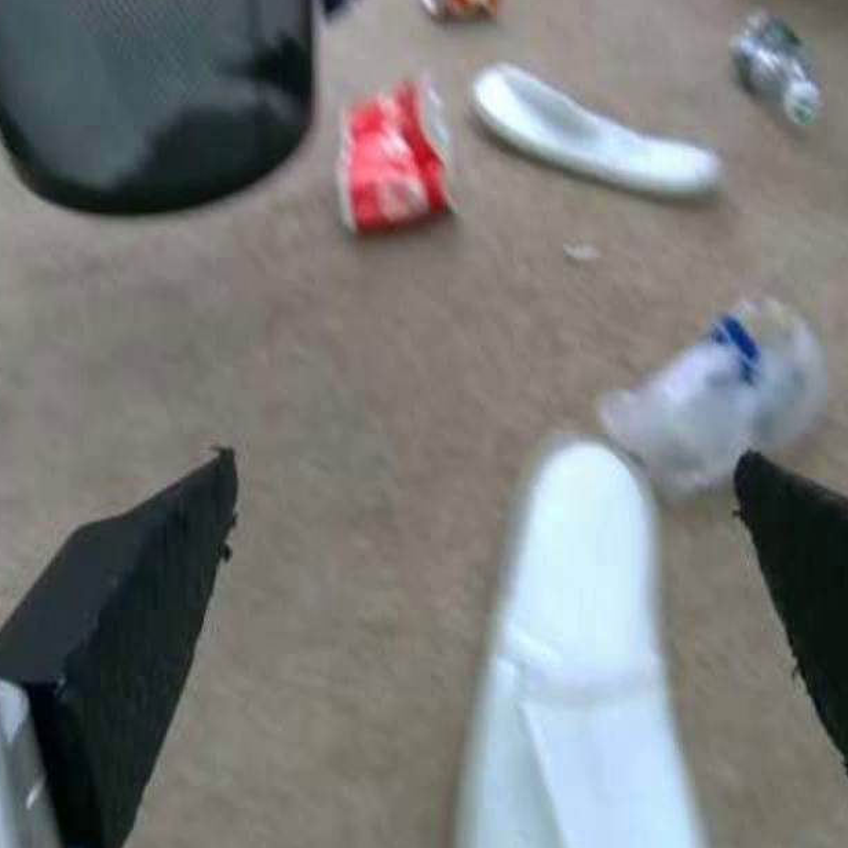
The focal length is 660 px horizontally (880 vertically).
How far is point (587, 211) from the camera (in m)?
0.632
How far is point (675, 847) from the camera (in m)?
0.278
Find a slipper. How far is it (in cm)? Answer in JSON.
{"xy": [543, 121], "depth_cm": 68.7}
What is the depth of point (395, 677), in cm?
34.6
